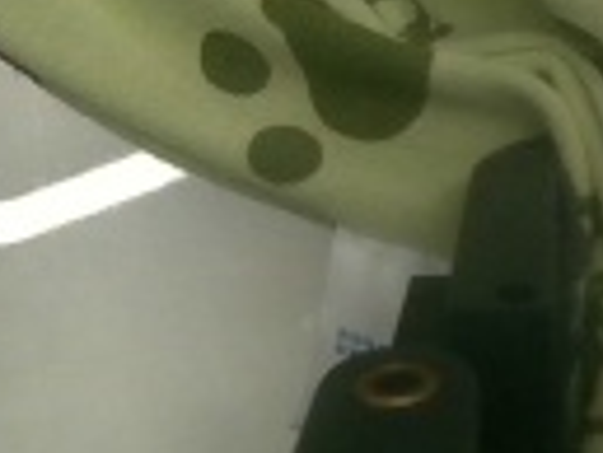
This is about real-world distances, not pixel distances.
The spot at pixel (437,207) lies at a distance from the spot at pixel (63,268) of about 15 cm.
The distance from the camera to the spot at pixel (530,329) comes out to 8 cm.
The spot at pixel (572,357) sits 8 cm from the camera.
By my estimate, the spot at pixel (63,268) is 25 cm from the camera.
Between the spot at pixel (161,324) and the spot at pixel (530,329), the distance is 18 cm.
